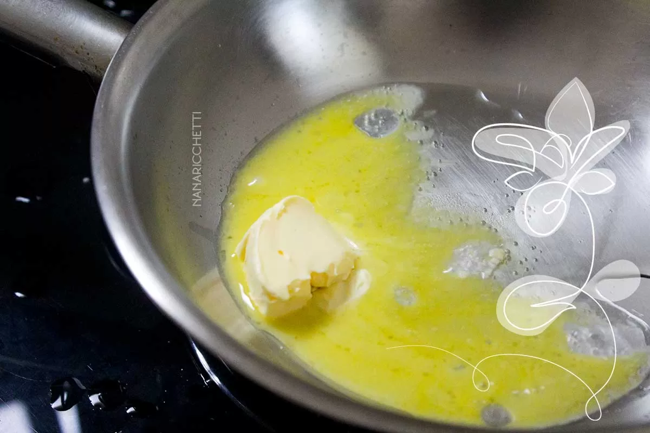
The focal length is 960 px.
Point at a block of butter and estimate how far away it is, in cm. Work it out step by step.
Location: (292, 256)
Edges: (251, 298), (329, 222)
Size in the image = sqrt((329 - 251)^2 + (298 - 222)^2) = 109 px
Actual size ≈ 4.2 cm
Distance = focal length * actual size / size in the image = 960 * 4.2 / 109 = 37.0 cm
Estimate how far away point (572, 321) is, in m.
0.40
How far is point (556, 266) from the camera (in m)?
0.42
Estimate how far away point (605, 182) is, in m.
0.45
